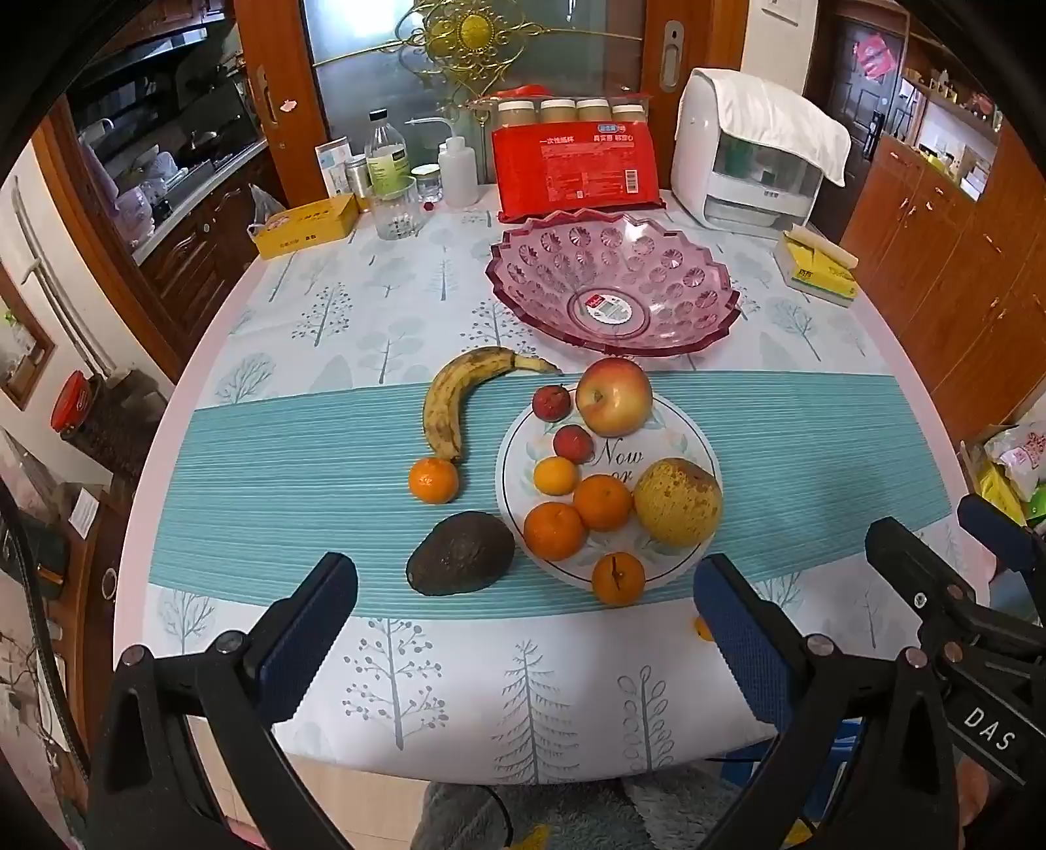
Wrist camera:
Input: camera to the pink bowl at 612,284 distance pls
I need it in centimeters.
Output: The depth is 47.3 centimeters.
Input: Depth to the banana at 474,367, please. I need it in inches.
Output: Roughly 14.6 inches.
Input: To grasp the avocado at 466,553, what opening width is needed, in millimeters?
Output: 76 millimeters, roughly.
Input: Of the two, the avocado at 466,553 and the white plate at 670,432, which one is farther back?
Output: The white plate.
